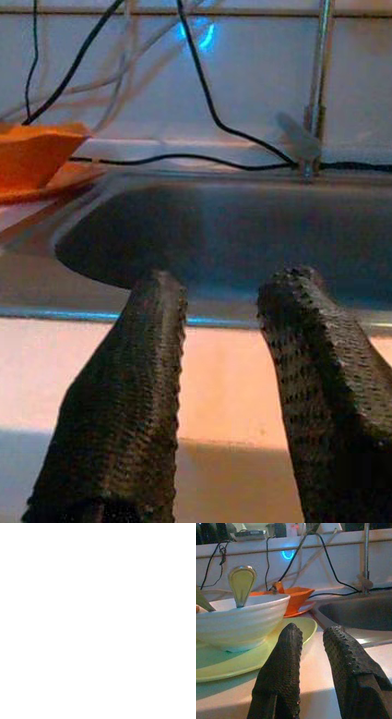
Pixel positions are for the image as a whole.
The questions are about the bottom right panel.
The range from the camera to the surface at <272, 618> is 217 mm.
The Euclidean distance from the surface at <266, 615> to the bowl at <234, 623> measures 38 mm.
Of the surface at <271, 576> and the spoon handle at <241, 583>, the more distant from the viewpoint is the surface at <271, 576>.
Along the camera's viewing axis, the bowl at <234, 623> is 186 mm out.
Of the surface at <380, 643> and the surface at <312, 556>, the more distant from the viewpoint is the surface at <312, 556>.
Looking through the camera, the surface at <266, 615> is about 204 mm away.
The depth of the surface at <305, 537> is 570 mm.
